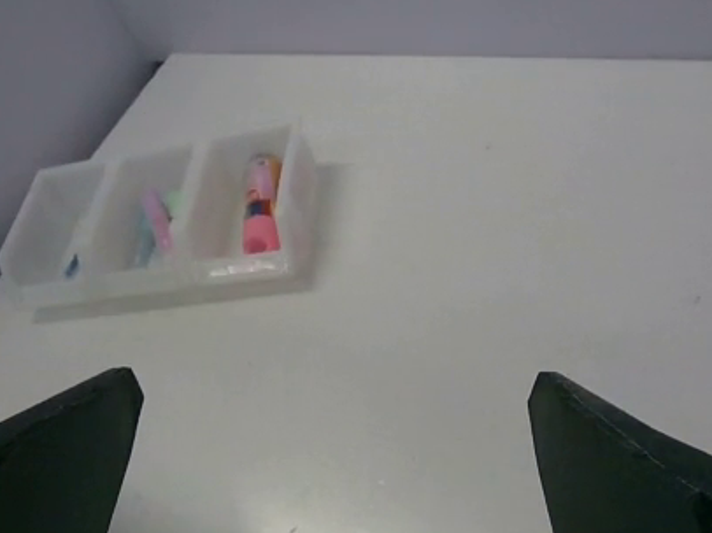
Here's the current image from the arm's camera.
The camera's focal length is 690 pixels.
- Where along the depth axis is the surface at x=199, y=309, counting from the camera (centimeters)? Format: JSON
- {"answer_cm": 73.6}
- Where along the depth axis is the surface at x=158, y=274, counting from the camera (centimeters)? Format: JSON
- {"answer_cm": 72.6}
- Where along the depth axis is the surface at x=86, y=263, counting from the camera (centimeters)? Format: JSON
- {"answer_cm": 74.5}
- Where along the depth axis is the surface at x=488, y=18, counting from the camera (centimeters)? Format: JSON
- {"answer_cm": 79.9}
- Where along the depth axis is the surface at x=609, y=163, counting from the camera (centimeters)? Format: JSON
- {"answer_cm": 67.1}
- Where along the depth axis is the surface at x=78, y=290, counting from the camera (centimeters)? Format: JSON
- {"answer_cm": 76.2}
